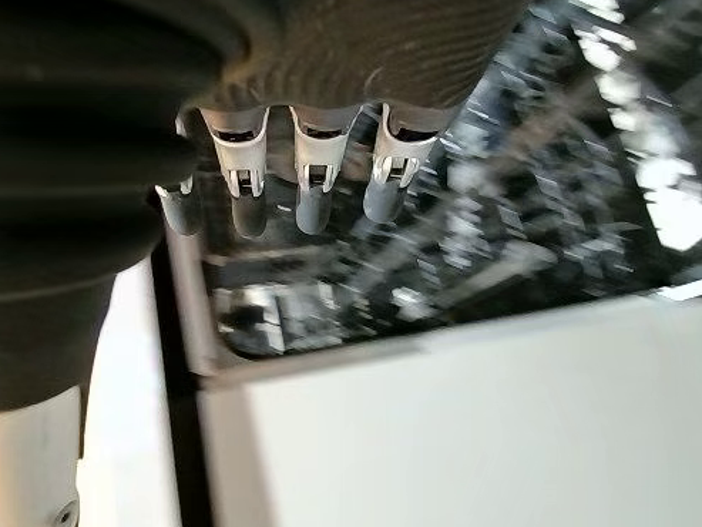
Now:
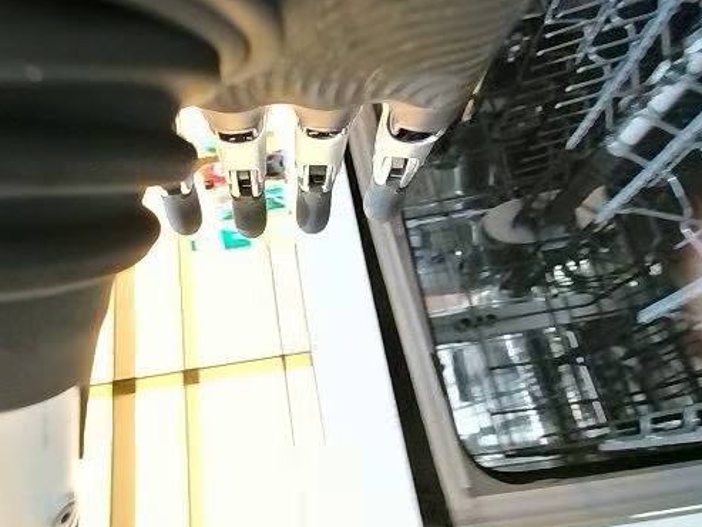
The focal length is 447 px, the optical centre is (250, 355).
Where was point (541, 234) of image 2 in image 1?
hidden
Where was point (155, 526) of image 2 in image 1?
out of view
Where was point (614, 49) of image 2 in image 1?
hidden
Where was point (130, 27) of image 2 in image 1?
on the gripper
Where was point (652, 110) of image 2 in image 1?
hidden
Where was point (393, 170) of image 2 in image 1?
on the gripper
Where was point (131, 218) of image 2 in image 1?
on the gripper
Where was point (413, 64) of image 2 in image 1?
on the gripper
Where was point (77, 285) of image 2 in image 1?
on the gripper
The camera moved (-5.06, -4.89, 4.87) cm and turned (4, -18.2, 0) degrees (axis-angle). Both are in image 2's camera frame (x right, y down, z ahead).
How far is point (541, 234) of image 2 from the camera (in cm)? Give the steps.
Same point in image 1: hidden, so can't triangulate
Estimated depth ≈ 48.5 cm
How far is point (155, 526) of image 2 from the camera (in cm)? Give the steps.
Same point in image 1: out of view, so can't triangulate
Estimated depth ≈ 94.7 cm
